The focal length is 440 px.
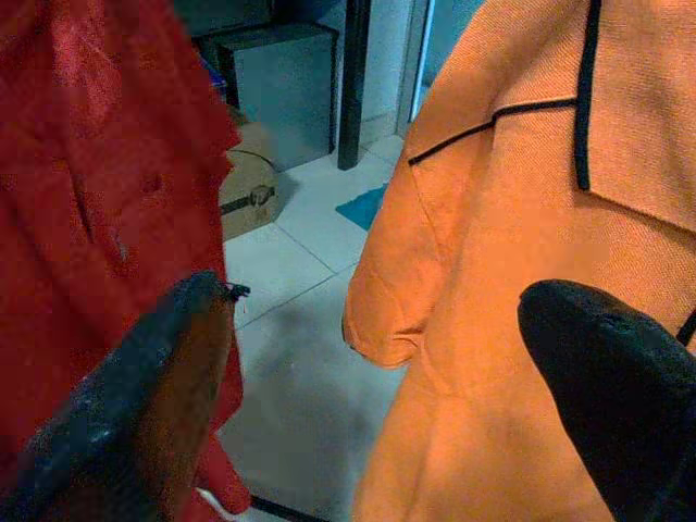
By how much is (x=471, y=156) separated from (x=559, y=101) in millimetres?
69

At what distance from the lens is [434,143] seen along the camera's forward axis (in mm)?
272

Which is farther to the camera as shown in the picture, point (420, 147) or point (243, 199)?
point (243, 199)

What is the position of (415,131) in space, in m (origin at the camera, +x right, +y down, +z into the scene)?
(0.044, -0.080, 0.281)

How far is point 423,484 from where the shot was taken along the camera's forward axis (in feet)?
1.16

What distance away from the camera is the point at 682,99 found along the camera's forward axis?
14.9 centimetres

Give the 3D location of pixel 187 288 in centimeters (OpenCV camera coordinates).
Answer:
(-3.1, 0.6, 8.6)

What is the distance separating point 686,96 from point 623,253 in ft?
0.21

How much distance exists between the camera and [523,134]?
20.7 cm

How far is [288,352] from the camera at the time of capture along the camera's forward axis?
94.1 cm

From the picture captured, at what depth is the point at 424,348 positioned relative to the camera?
32.7 centimetres

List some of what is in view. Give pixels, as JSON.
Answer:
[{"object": "red garment", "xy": [98, 197]}, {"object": "orange shirt", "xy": [521, 273]}]

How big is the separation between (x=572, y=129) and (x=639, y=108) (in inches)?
1.05

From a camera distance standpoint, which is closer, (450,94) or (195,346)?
(195,346)

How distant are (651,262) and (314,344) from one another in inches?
32.50

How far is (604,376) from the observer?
0.07 metres

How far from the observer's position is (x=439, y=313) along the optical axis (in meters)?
0.30

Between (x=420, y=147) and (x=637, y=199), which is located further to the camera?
(x=420, y=147)
